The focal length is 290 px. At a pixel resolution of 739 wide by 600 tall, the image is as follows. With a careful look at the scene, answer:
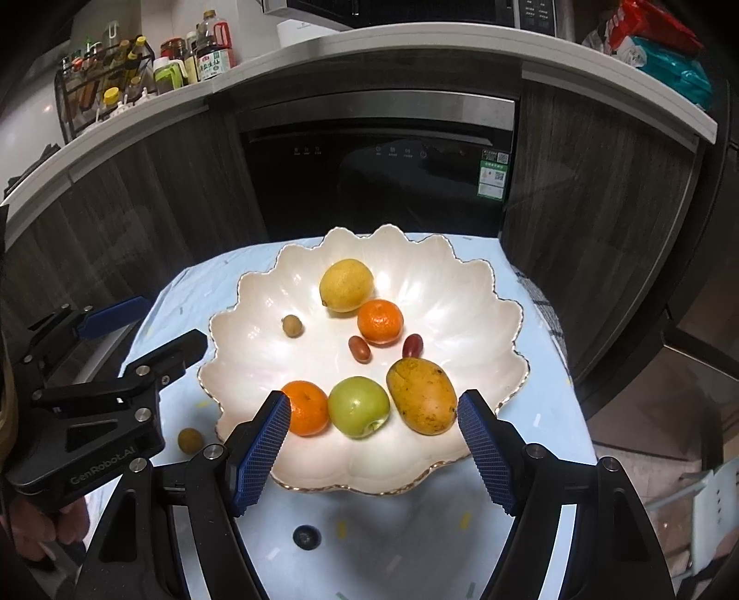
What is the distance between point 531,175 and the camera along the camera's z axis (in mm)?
349

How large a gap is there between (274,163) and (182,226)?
0.254m

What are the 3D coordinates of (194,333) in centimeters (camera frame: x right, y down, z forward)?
(-9.5, 0.7, 12.9)

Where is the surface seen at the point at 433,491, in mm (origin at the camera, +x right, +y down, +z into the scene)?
(47, 136, 191)

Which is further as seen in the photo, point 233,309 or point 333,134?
point 333,134

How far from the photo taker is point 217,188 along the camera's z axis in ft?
1.851

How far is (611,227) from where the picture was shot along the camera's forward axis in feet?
1.066

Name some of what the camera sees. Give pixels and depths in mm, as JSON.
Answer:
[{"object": "small brown longan", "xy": [292, 326], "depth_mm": 291}, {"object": "light blue cloth", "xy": [393, 545], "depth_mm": 164}, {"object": "lemon", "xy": [347, 285], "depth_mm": 283}, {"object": "mango", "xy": [421, 397], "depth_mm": 206}, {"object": "green apple", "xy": [359, 405], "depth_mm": 202}, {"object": "white scalloped bowl", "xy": [471, 296], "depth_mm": 269}]

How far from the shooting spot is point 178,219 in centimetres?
49.9

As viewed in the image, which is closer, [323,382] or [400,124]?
[323,382]

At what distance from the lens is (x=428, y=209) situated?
48.4cm

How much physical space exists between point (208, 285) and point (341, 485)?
0.357 meters

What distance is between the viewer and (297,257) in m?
0.313

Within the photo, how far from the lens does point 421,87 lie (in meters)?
0.319

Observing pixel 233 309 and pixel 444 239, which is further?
pixel 444 239

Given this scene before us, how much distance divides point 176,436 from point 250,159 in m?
0.609

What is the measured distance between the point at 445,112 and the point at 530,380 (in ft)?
1.262

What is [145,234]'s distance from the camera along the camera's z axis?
1.416 ft
